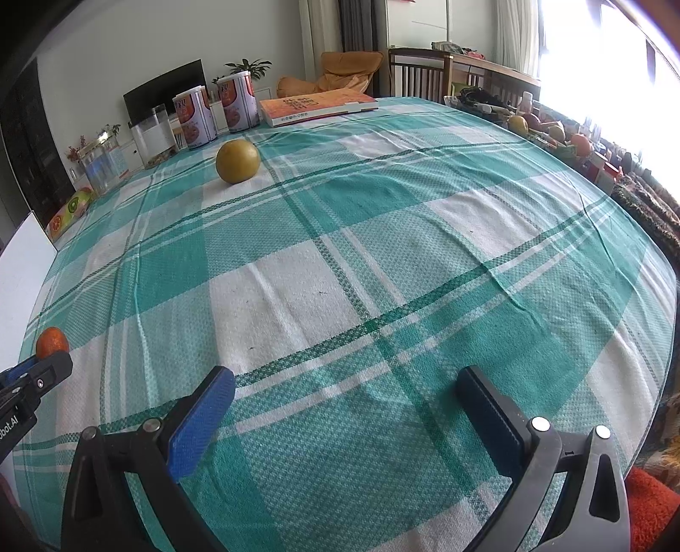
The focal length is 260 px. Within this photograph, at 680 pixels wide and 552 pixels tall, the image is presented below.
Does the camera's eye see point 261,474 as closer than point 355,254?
Yes

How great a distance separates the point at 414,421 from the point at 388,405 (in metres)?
0.013

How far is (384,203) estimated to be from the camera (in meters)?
0.203

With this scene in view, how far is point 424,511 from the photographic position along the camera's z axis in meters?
0.067

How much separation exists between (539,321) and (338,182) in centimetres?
19.8

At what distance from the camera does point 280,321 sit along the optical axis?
0.136 m

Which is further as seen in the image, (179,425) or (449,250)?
(449,250)

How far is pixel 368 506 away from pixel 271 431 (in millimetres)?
53

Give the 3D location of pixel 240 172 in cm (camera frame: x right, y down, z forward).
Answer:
(-10.2, -10.8, 24.3)

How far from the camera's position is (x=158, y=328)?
13.7cm

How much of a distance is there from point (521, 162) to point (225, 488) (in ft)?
1.414

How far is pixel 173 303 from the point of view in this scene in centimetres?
15.0

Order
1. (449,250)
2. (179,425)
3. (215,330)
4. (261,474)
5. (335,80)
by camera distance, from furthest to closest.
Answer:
(335,80)
(449,250)
(215,330)
(261,474)
(179,425)

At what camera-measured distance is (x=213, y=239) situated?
0.192 m

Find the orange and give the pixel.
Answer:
[51, 341]

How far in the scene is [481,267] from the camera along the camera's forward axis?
0.150 meters

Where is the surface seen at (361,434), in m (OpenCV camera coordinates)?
(0.009, 0.065, 0.094)

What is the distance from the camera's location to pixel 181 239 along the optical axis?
0.651ft
